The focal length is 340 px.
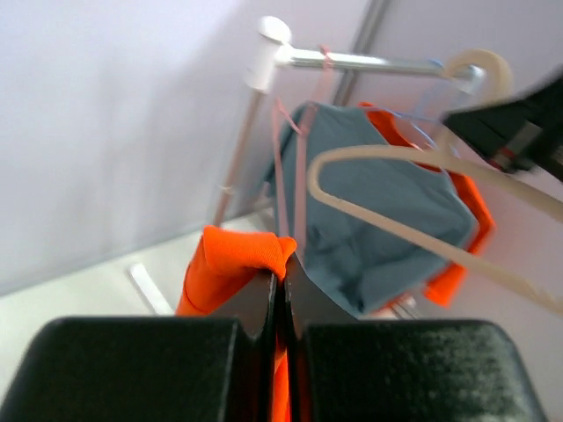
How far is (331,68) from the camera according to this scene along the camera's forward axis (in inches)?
14.92

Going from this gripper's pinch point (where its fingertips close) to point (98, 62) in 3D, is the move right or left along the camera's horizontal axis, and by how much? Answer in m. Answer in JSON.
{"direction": "left", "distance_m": 0.260}

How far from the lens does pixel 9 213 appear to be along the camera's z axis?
1.774ft

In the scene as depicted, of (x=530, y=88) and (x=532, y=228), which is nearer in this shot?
(x=530, y=88)

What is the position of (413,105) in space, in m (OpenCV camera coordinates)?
(0.289, -0.243, 0.763)

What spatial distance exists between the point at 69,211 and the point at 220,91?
13.73 inches

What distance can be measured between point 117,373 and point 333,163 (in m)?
0.687

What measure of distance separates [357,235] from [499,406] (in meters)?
0.773

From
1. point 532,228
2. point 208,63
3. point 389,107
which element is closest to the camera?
point 208,63

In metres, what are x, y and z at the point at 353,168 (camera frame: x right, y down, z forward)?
(0.135, -0.090, 0.678)

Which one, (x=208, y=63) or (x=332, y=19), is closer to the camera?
(x=208, y=63)

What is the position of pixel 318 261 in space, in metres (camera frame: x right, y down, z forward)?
(0.082, 0.117, 0.845)

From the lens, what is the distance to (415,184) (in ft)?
2.015

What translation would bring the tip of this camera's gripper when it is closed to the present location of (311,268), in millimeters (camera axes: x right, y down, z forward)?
(68, 115, 683)

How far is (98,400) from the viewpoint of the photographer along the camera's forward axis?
0.030 m

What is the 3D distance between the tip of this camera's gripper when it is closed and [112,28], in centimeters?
47.6

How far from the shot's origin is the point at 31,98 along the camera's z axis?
1.495ft

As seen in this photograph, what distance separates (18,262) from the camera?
0.611m

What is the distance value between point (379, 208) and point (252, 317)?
2.099 ft

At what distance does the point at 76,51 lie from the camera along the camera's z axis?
0.453 metres

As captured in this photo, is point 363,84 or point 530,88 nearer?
point 530,88

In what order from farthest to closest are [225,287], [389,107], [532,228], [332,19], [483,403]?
[389,107]
[332,19]
[532,228]
[225,287]
[483,403]

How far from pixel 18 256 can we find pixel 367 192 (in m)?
0.652

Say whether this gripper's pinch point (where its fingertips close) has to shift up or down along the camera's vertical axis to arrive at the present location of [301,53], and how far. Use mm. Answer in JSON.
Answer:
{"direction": "up", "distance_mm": 178}

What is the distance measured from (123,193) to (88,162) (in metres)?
0.104

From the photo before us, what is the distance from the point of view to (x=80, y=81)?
480 millimetres

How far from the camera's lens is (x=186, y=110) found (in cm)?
62.8
